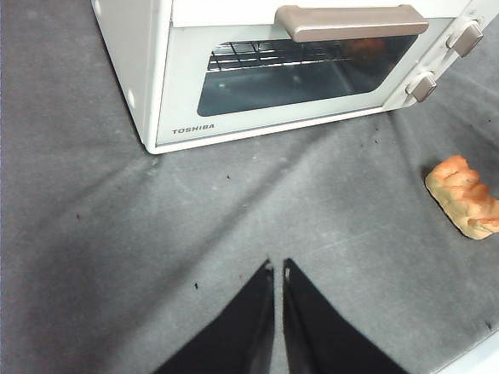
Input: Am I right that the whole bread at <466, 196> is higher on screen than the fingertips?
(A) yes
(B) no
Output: A
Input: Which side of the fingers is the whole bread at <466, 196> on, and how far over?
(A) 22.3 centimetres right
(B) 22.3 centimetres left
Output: A
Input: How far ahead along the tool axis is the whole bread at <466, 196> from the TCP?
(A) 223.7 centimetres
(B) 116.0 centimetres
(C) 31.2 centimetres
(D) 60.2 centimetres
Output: C
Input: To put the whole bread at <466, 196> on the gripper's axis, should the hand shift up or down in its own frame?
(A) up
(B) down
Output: B
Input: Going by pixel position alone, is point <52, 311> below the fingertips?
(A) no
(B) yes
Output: B
